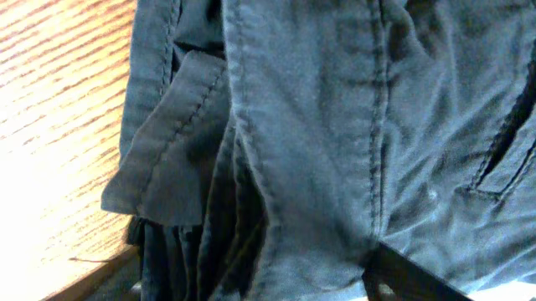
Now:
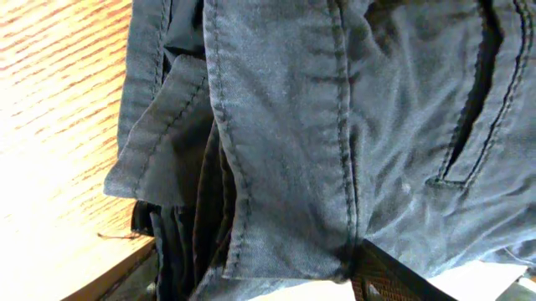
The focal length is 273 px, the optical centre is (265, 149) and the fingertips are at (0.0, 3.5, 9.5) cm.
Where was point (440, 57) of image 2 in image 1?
[487, 56]
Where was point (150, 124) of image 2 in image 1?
[155, 130]
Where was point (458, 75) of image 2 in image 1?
[507, 77]
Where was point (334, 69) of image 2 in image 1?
[372, 71]
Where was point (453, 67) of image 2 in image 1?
[502, 68]
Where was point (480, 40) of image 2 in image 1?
[534, 36]
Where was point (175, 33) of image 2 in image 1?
[186, 27]
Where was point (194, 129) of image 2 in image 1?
[205, 135]
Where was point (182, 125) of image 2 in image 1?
[191, 131]
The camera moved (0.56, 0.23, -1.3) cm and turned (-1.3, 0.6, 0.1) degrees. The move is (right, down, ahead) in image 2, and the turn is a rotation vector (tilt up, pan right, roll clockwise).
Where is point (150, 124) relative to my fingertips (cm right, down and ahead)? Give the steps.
Same point in image 1: (155, 130)
Lens distortion: small
With the camera's turn undone = (155, 130) rotated by (1.3, -0.6, -0.1) degrees = (151, 124)
Disparity in x = 151 - 150 = 1 px, too small to triangulate
Depth ≈ 8.7 cm
Right of the camera = (x - centre x) · depth / focal length = (150 - 265) · 8.7 / 273 = -3.7 cm
Down from the camera = (y - centre y) · depth / focal length = (124 - 149) · 8.7 / 273 = -0.8 cm
Offset = (right, down, depth) - fingertips = (-3.7, -0.8, 8.7) - (0.0, 3.5, 9.5) = (-3.7, -4.3, -0.8) cm
Would closing now pinch that exact spot? no
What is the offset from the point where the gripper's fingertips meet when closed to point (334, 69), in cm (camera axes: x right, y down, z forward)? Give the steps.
Same point in image 1: (372, 71)
Lens distortion: small
With the camera's turn undone = (372, 71) rotated by (1.3, -0.6, -0.1) degrees = (369, 64)
Disparity in x = 369 - 334 = 35 px
Pixels from centre = 369 - 265 = 104 px
Depth = (focal length · move right - pixels from centre · move ahead) / disparity = (273 · 0.56 - 104 · (-1.3)) / 35 = (152.88 - (-135.2)) / 35 = 288.08 / 35 = 8.2 cm
Right of the camera = (x - centre x) · depth / focal length = (334 - 265) · 8.2 / 273 = 2.1 cm
Down from the camera = (y - centre y) · depth / focal length = (69 - 149) · 8.2 / 273 = -2.4 cm
Offset = (right, down, depth) - fingertips = (2.1, -2.4, 8.2) - (0.0, 3.5, 9.5) = (2.1, -5.9, -1.3) cm
Would closing now pinch that exact spot? no
